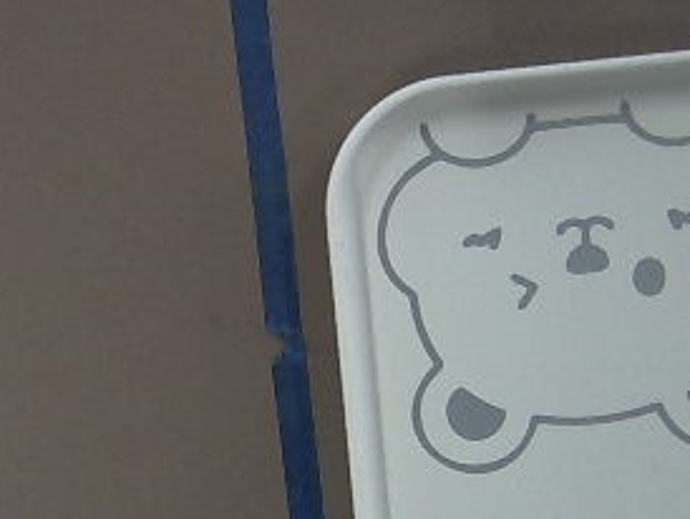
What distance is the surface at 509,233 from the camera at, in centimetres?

34 cm

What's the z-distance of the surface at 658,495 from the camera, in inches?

14 in

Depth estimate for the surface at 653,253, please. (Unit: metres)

0.34 m

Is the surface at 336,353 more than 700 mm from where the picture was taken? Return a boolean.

false

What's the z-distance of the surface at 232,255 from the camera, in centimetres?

33 cm

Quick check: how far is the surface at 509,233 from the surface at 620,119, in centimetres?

4 cm

